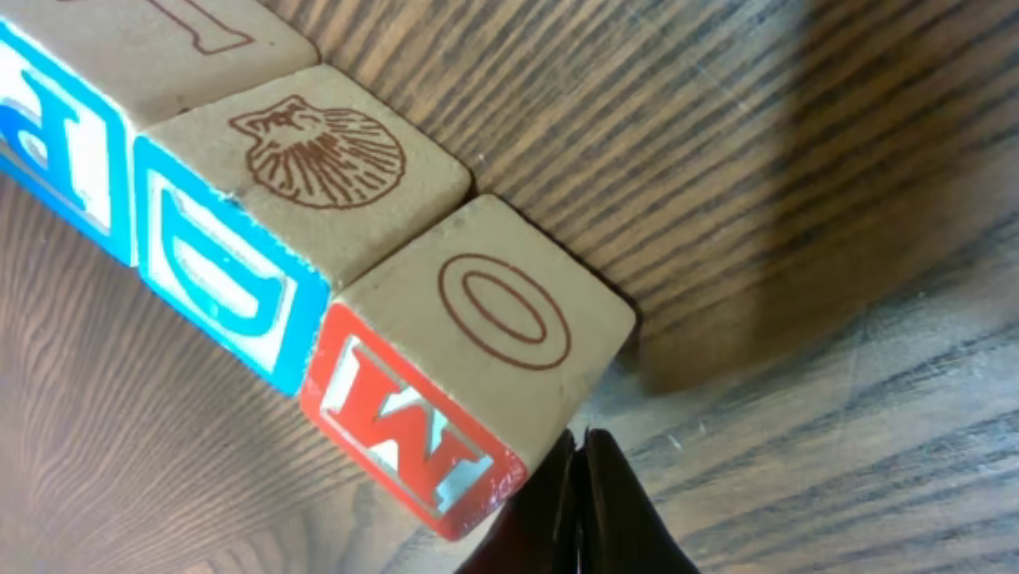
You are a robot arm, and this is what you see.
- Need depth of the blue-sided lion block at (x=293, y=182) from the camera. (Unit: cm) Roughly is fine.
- Around 7 centimeters.
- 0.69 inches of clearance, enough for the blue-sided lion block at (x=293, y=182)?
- No.
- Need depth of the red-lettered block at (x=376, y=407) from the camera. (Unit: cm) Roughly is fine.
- Around 7 centimeters.
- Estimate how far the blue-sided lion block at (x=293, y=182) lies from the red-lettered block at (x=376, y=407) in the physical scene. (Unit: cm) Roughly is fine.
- Around 3 centimeters.
